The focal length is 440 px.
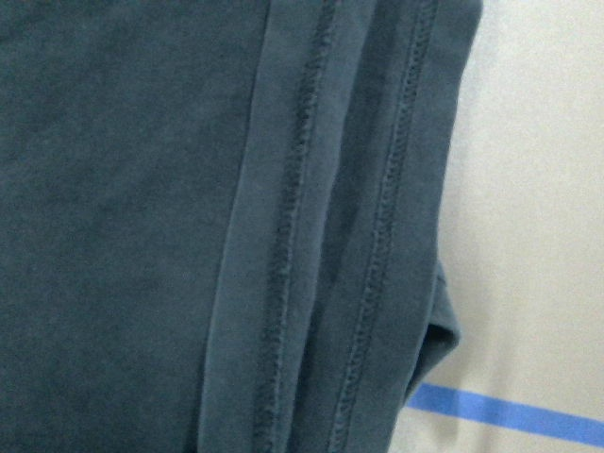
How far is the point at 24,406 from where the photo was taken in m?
0.125

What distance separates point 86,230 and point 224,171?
0.143 ft

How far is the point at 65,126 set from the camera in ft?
0.415

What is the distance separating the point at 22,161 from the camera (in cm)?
12.4

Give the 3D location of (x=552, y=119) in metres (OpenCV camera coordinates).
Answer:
(0.092, -0.039, 0.160)

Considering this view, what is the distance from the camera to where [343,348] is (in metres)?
0.139

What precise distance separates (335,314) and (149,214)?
0.065 meters

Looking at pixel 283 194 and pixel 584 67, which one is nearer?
pixel 283 194

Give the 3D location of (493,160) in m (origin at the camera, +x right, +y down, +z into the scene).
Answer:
(0.068, -0.023, 0.157)

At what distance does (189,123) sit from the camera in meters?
0.132

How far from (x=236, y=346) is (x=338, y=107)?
80 millimetres

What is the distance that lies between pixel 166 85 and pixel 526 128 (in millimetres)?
126

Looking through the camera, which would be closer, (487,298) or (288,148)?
(288,148)

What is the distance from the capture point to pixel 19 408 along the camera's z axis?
12.5cm

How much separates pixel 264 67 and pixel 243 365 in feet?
0.301

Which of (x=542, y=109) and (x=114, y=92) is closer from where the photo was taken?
(x=114, y=92)

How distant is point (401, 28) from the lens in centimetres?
14.3

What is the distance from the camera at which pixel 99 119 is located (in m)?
0.128

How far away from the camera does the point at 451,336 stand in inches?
5.54

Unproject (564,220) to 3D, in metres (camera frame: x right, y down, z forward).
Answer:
(0.097, -0.002, 0.162)

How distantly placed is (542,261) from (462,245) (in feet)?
0.104
